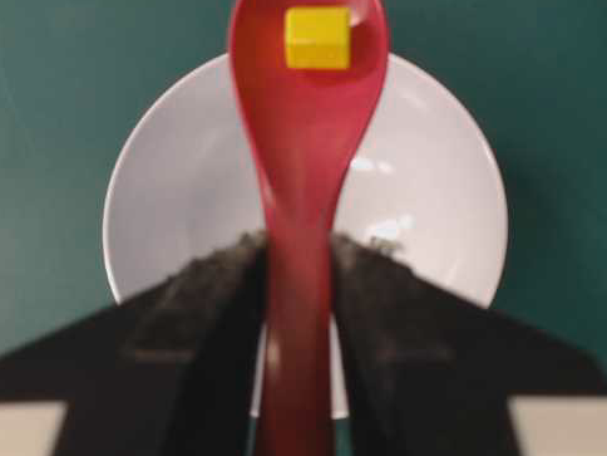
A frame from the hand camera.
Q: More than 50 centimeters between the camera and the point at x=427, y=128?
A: No.
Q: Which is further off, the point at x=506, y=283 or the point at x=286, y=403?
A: The point at x=506, y=283.
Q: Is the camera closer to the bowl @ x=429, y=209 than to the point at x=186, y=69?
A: Yes.
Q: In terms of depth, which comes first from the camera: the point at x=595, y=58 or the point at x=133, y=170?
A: The point at x=133, y=170.
